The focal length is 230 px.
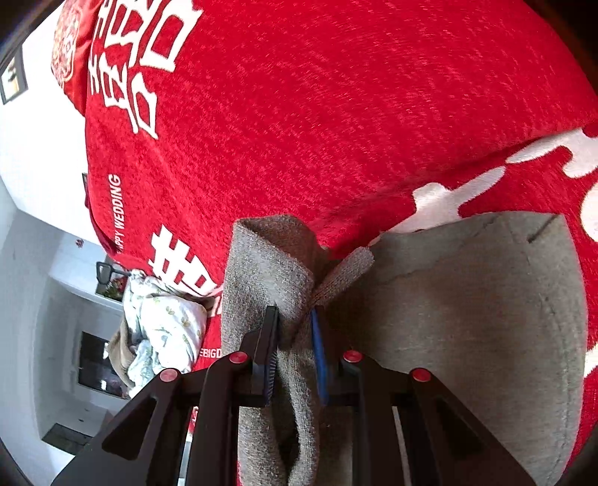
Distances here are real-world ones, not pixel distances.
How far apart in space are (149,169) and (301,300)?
1.191ft

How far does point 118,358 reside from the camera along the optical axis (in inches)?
25.31

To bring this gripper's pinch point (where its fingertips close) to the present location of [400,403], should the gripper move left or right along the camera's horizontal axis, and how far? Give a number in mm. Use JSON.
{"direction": "right", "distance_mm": 35}

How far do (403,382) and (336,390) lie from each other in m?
0.025

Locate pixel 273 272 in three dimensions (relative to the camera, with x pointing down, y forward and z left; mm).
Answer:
(9, 117, 10)

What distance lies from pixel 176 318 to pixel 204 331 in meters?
0.092

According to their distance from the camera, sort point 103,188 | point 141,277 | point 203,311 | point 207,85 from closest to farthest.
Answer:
point 207,85 < point 103,188 < point 203,311 < point 141,277

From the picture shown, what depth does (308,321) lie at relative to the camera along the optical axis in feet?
0.378

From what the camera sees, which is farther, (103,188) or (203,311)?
(203,311)

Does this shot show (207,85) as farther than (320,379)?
Yes

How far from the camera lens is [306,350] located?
111 mm

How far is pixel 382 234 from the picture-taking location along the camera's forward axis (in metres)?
0.230

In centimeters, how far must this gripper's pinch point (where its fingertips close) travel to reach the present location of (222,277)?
34.8

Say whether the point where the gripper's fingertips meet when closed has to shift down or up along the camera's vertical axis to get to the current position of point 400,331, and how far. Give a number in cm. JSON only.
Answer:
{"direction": "down", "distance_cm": 2.8}

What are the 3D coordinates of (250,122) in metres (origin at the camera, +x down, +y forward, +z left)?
(-0.117, 0.177, 0.038)

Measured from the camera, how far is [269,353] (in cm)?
8.1

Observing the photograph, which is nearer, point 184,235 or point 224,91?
point 224,91

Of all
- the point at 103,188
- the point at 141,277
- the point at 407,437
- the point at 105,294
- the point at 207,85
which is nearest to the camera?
the point at 407,437

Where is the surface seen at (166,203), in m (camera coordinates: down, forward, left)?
(-0.098, 0.387, 0.243)

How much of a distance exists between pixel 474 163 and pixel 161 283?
33.27 inches

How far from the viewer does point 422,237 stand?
0.627ft

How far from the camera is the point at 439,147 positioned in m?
0.128

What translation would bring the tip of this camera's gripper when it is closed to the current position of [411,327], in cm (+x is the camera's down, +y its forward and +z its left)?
(2.3, 3.7, -9.7)

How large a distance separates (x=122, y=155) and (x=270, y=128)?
13.44 inches

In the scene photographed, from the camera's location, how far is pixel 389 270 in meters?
0.210

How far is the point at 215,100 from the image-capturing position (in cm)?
17.1

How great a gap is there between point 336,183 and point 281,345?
14.1 centimetres
